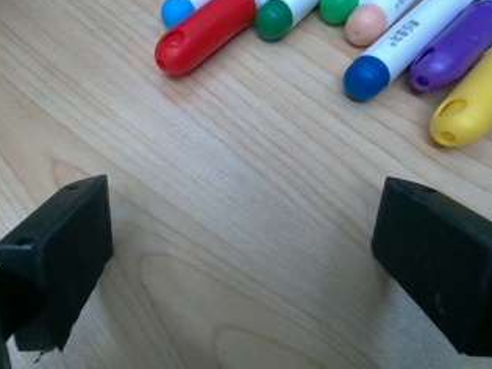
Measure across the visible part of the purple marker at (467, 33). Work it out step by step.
True span ≈ 1.7 cm
Opposite edges: (454, 19), (484, 51)
Apparent span = √((484 − 454)² + (51 − 19)²) = 44 px
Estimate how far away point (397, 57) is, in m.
0.119
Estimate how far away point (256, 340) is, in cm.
9.0
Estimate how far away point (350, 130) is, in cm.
12.1
